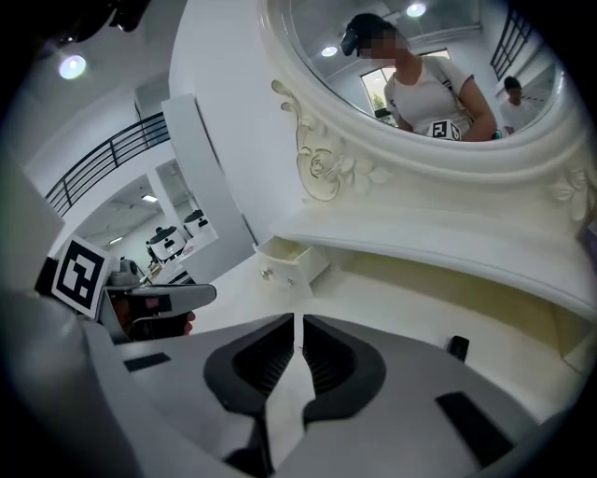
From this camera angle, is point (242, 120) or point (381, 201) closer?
point (381, 201)

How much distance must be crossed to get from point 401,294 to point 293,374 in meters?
0.18

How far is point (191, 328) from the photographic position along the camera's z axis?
151mm

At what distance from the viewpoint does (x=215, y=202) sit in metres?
0.91

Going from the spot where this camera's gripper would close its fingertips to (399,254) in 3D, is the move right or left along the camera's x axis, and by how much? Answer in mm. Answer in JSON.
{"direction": "right", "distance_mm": 112}

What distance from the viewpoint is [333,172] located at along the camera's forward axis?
253mm

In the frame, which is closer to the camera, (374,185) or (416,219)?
(416,219)

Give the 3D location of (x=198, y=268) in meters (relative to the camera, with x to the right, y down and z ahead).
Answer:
(-0.746, 0.180, 0.916)

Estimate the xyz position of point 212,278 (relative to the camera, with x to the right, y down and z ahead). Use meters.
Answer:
(-0.675, 0.270, 0.990)

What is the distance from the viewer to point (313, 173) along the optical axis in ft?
0.92

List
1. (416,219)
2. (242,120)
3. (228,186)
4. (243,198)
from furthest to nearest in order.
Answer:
(228,186), (243,198), (242,120), (416,219)

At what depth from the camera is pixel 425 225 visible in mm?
143

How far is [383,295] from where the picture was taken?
0.18m

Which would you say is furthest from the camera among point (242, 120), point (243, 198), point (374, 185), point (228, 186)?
point (228, 186)

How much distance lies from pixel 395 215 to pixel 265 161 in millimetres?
471

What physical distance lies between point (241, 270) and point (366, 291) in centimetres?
33.7

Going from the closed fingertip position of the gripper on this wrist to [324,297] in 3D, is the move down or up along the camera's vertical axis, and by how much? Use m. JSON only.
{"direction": "down", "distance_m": 0.033}

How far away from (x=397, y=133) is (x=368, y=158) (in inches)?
2.46

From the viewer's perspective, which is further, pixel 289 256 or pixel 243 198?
pixel 243 198

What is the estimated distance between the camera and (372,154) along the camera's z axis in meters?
0.18

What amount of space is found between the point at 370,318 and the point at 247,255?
1107 millimetres

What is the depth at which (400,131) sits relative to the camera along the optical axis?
0.13 m

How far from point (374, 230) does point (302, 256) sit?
4.31 inches

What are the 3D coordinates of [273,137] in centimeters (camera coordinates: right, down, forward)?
(-7.6, -32.9, 37.2)

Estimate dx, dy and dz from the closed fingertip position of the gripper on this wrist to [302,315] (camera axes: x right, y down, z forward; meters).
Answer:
(0.014, 0.056, 0.096)

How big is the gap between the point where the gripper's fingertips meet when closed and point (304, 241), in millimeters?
138

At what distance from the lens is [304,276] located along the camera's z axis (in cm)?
21.2
